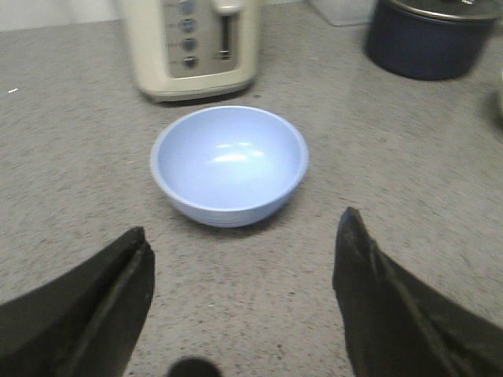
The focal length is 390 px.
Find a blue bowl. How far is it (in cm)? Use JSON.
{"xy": [228, 164], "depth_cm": 39.5}
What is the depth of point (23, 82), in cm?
50.9
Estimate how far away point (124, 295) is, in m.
0.090
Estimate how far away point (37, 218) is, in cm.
35.6
